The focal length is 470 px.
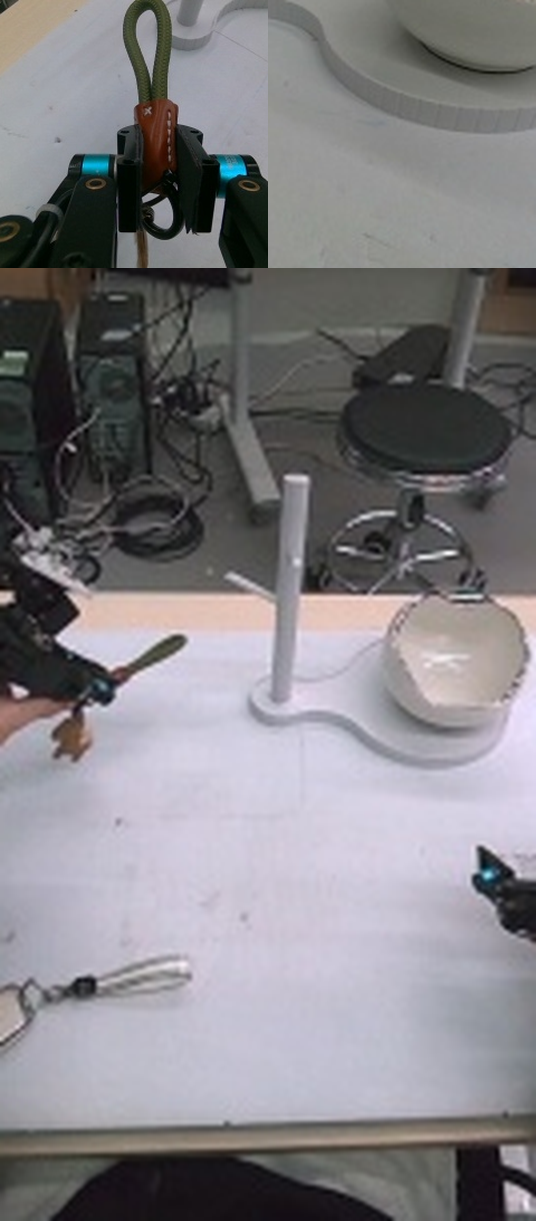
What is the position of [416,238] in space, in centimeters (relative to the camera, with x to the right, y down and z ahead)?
(0.5, 4.3, 19.3)

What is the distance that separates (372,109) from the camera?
25.4cm

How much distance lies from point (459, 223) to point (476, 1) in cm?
9.7

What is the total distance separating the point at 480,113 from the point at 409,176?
5.3 cm

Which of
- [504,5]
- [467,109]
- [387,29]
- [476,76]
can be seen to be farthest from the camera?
[387,29]

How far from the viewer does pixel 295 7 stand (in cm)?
30.6

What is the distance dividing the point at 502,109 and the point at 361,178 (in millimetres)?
81

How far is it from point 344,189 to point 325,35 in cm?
11.3

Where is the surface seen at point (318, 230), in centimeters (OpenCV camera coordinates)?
(-3.4, 3.9, 18.9)

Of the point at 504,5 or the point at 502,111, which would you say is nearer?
the point at 504,5

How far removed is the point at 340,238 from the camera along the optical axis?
0.615 feet

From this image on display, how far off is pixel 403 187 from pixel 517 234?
5.1cm

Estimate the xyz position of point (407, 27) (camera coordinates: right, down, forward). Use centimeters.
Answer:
(0.2, -5.7, 25.4)

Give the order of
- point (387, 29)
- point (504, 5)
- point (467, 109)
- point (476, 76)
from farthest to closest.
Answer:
point (387, 29) → point (476, 76) → point (467, 109) → point (504, 5)

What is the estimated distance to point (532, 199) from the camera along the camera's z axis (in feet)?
0.72

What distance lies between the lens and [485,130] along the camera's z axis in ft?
0.82

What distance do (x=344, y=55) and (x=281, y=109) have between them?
0.05 m

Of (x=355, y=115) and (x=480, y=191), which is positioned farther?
(x=355, y=115)

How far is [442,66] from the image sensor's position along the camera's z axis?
0.27 m

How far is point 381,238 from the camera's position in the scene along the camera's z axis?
0.625ft

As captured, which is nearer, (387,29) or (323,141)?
(323,141)

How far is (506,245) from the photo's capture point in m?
0.20

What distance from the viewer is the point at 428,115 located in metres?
0.25
